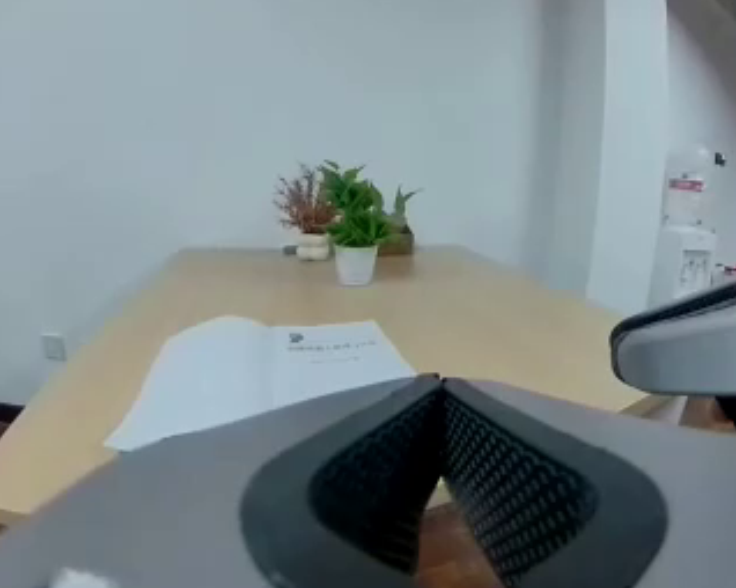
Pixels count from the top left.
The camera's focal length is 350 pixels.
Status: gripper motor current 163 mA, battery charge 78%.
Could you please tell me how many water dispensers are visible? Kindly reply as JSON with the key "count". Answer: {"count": 1}
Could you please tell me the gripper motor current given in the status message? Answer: The gripper motor current is 163 mA.
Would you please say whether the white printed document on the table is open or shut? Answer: It is open
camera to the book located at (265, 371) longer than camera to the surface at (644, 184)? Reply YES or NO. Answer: NO
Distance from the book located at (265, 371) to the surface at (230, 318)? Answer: Approximately 0.5 ft
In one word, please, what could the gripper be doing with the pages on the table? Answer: Page-turning
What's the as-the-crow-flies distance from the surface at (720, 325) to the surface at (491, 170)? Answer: Approximately 4.5 ft
